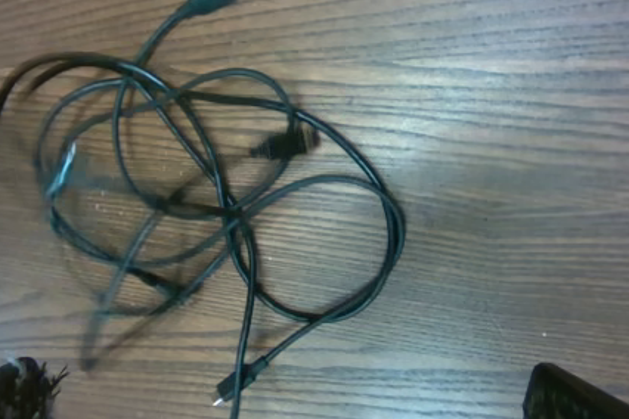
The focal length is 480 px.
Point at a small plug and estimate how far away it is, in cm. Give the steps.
Position in the image: (287, 145)
Edges: (252, 156), (318, 135)
Span in the image = √((318 - 252)² + (156 - 135)²) = 69 px
True span ≈ 4.3 cm
Distance = focal length · true span / span in the image = 480 · 4.3 / 69 = 29.9 cm
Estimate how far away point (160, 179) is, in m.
0.316
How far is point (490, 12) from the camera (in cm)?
24.0
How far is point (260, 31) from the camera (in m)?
0.280
